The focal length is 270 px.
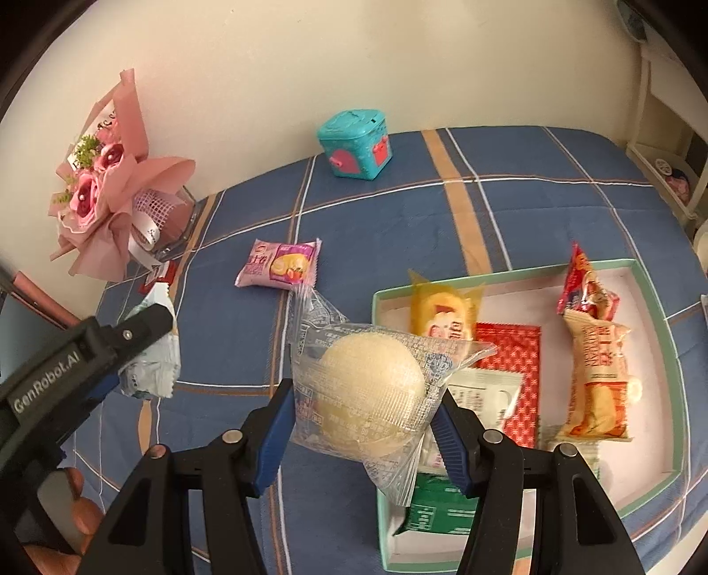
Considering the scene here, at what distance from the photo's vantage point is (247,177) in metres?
0.450

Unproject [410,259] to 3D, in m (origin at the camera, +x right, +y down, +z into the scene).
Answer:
(0.053, -0.054, 0.271)

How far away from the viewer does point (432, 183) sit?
31.2 centimetres

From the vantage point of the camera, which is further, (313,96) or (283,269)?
(313,96)

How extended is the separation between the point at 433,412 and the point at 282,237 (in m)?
0.302

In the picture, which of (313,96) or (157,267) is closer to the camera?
(313,96)

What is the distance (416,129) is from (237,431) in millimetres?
488

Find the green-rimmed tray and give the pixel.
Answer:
(655,345)

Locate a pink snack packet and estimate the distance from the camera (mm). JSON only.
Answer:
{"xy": [279, 266], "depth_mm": 273}

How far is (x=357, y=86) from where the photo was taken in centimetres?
31.6

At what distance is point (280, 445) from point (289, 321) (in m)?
0.201

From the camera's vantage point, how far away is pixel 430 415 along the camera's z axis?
10.0 centimetres

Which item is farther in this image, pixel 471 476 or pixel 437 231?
pixel 437 231

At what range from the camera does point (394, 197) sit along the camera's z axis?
0.316m

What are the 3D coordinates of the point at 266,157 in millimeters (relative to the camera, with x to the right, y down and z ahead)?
(-169, -284, 421)

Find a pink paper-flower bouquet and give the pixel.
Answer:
(111, 190)

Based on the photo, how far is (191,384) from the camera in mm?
279

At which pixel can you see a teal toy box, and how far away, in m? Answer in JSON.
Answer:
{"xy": [356, 144], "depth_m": 0.294}

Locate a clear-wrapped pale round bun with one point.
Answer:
[370, 385]

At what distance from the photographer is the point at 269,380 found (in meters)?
0.254

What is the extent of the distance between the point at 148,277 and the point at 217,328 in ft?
0.771

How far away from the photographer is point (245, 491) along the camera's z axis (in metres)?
0.062
